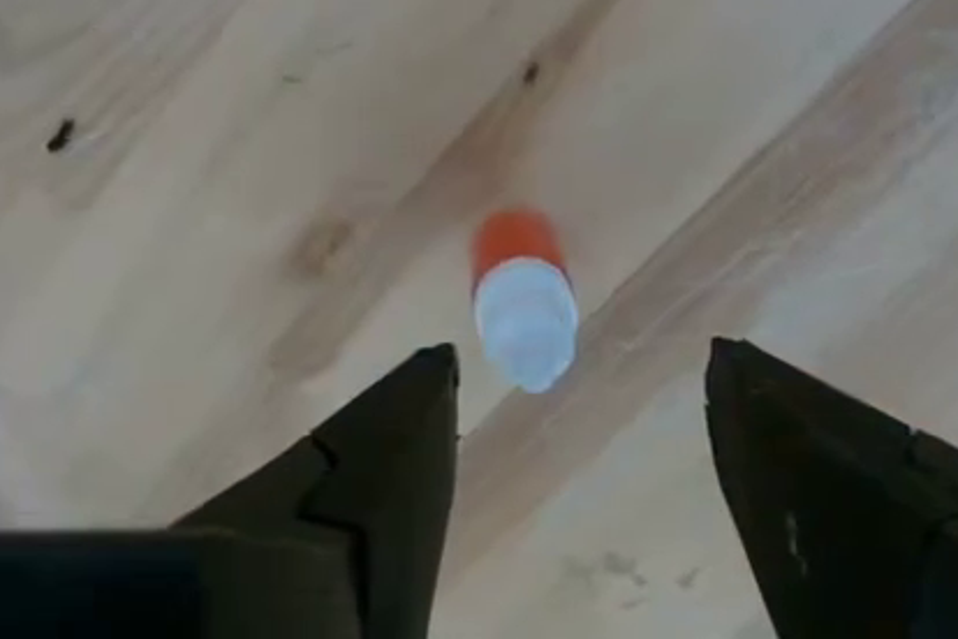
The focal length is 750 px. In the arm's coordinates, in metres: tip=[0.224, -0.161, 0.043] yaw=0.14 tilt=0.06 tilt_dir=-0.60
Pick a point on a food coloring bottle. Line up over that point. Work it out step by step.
Food coloring bottle: pixel (519, 306)
Where the gripper would land: (548, 246)
Error right in the picture ≈ -0.007 m
Error up in the picture ≈ -0.006 m
Picture right, in the arm's axes = (cos(yaw), sin(yaw)) = (cos(0.14), sin(0.14)) = (0.990, 0.140)
Picture up, in the arm's axes = (-sin(yaw), cos(yaw)) = (-0.140, 0.990)
Move = error right × picture right + error up × picture up = -0.007 × (0.990, 0.140) + (-0.006) × (-0.140, 0.990) = (-0.006, -0.007) m
Goal = tip + move = (0.224, -0.161) + (-0.006, -0.007) = (0.218, -0.168) m
Length of the move = √((-0.006)² + (-0.007)²) = 0.009 m
Already lined up (within 0.02 m)? 0.009 < 0.02, so yes
